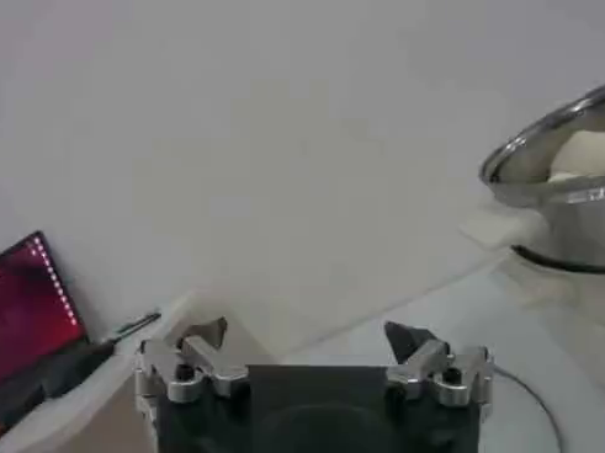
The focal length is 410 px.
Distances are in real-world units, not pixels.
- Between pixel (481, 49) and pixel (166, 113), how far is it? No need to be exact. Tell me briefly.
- About 514 mm apart.
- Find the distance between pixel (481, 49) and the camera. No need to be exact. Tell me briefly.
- Maybe 618 mm.
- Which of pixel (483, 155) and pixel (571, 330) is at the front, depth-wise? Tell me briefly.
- pixel (571, 330)
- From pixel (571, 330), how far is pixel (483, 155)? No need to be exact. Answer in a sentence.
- It's about 363 mm.
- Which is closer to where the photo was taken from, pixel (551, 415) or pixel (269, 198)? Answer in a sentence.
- Pixel (551, 415) is nearer the lens.
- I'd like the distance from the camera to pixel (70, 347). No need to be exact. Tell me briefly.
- Depth: 760 mm.
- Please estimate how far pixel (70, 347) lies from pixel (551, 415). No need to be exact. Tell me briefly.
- About 777 mm apart.
